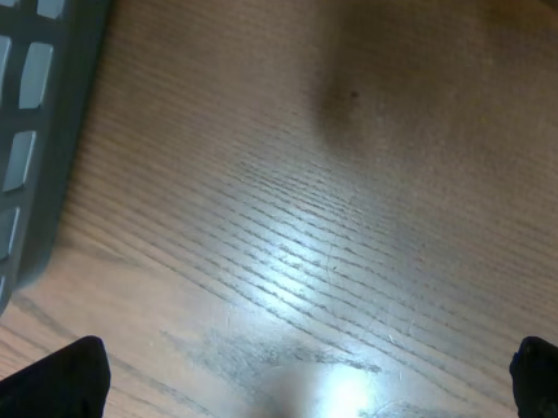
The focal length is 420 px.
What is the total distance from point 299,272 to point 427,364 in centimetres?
8.3

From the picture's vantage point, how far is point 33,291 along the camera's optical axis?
0.263 m

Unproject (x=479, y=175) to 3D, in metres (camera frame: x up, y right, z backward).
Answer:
(0.016, 0.093, -0.189)

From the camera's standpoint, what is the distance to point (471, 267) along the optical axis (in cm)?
19.8

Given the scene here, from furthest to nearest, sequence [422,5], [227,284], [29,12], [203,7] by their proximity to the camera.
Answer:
[227,284]
[203,7]
[422,5]
[29,12]

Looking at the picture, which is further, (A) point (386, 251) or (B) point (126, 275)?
(B) point (126, 275)

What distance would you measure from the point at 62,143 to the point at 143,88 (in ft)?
0.157

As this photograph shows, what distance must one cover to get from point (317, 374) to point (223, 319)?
0.061 meters

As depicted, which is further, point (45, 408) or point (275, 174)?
point (275, 174)

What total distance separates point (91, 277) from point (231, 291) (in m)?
0.085

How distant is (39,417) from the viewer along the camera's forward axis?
0.079 metres

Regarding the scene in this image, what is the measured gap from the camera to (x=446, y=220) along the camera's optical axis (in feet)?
0.646

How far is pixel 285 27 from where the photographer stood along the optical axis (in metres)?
0.196

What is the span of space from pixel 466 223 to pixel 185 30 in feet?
0.538

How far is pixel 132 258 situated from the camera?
241mm

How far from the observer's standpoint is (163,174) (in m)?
0.226

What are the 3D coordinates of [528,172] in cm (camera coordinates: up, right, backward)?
(1.7, 11.4, -18.4)

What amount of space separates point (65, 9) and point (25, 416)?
0.153 meters

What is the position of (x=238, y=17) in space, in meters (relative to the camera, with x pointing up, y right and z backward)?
(0.090, -0.019, -0.200)

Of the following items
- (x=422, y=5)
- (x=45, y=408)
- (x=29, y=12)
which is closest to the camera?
(x=45, y=408)

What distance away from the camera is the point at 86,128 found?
0.756ft

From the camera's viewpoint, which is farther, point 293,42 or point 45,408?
point 293,42

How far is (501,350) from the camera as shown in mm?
203
